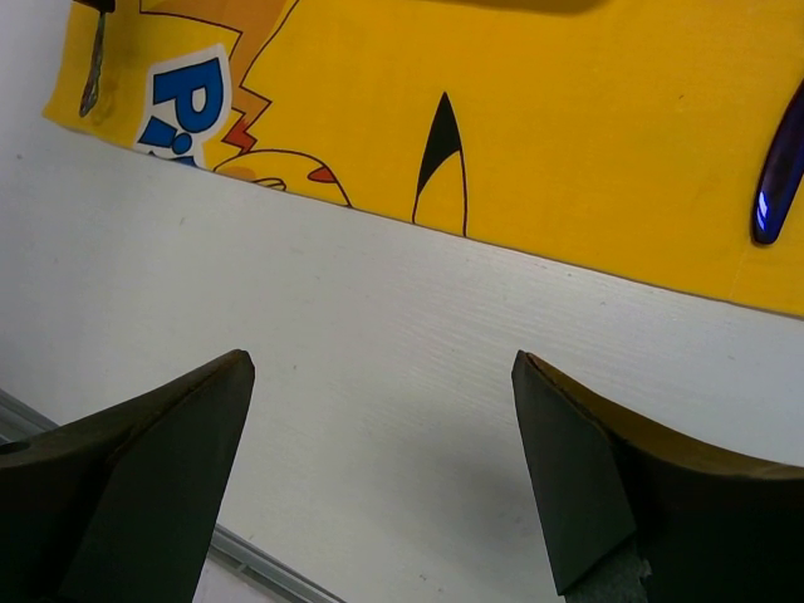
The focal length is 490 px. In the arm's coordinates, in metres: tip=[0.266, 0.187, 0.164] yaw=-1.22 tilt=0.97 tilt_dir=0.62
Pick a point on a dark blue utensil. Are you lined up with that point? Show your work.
Dark blue utensil: pixel (778, 170)
Going straight down, the gripper lands at: (484, 345)
Gap right in the image ≈ 0.145 m
Gap up in the image ≈ 0.088 m
Image right, in the arm's axes = (cos(yaw), sin(yaw)) = (cos(-1.22), sin(-1.22)) = (0.344, -0.939)
Image up, in the arm's axes = (-sin(yaw), cos(yaw)) = (0.939, 0.344)
Move = gap right * image right + gap up * image up = 0.145 * (0.344, -0.939) + 0.088 * (0.939, 0.344) = (0.133, -0.106) m
New position = tip + move = (0.266, 0.187) + (0.133, -0.106) = (0.399, 0.081) m
Distance to move = sqrt(0.133^2 + (-0.106)^2) = 0.170 m
Lined up (within 0.02 m)? 0.170 >= 0.02, so no
